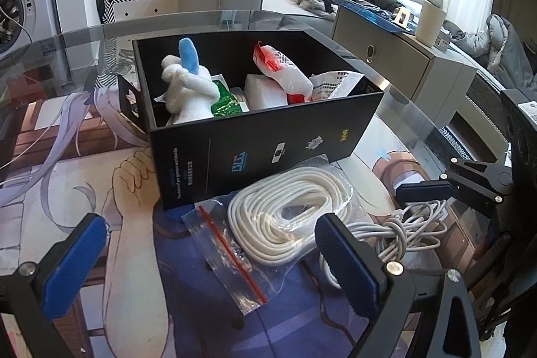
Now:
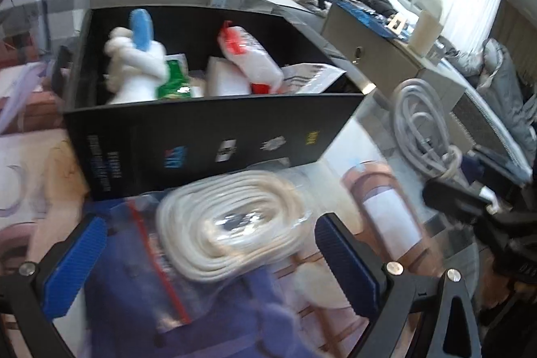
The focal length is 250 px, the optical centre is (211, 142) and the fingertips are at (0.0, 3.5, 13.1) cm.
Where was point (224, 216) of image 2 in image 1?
[284, 208]
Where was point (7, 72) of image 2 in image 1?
[50, 103]
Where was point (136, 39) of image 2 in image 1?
[186, 65]
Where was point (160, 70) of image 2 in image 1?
[214, 90]
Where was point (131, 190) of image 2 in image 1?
[199, 196]
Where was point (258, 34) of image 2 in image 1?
[285, 50]
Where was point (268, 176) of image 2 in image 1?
[314, 171]
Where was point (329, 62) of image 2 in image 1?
[351, 68]
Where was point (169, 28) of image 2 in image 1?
[204, 52]
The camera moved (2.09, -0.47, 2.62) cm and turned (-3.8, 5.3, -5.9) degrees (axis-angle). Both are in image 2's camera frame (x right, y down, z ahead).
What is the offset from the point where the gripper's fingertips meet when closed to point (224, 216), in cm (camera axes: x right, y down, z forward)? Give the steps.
In image 1: (284, 208)
Lens distortion: too large to triangulate
Estimated depth ≈ 13.1 cm
Right of the camera = (x - centre x) × depth / focal length = (224 - 211) × 13.1 / 250 = 0.7 cm
Down from the camera = (y - centre y) × depth / focal length = (216 - 142) × 13.1 / 250 = 3.9 cm
From the fingertips = (right, down, depth) - fingertips = (0.7, 3.9, 13.1) - (0.0, 3.5, 13.1) = (0.7, 0.4, 0.0) cm
Between the fingers? yes
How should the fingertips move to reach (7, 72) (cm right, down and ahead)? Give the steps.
In image 1: (50, 103)
Lens distortion: too large to triangulate
Estimated depth ≈ 19.7 cm
Right of the camera ≈ -22.5 cm
Down from the camera ≈ -7.7 cm
From the fingertips = (right, down, depth) - fingertips = (-22.5, -7.7, 19.7) - (0.0, 3.5, 13.1) = (-22.5, -11.2, 6.6) cm
Between the fingers? no
